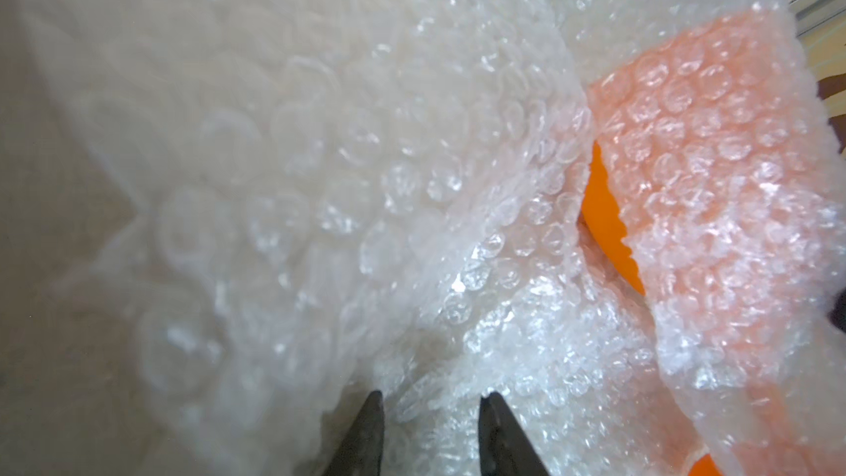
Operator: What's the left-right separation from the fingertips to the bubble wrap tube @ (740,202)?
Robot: right by 10.2cm
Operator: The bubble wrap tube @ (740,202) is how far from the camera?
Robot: approx. 11.0cm
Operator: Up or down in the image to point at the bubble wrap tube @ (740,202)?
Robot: up
